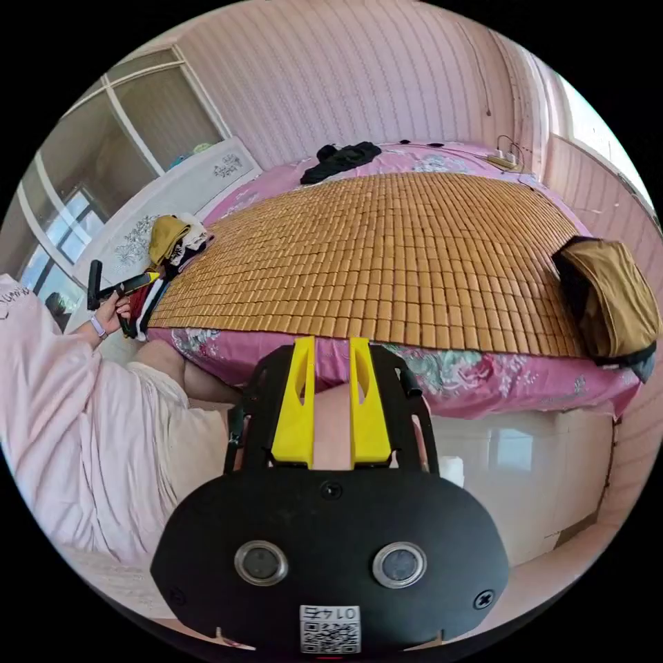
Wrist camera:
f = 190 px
Camera-to-surface at (478, 389) range in centimeters?
28.0
Camera-to-surface at (186, 190) range in centimeters?
99.8
Camera-to-surface at (379, 244) range in centimeters?
45.1
Camera-to-surface at (264, 327) range in centimeters?
42.3
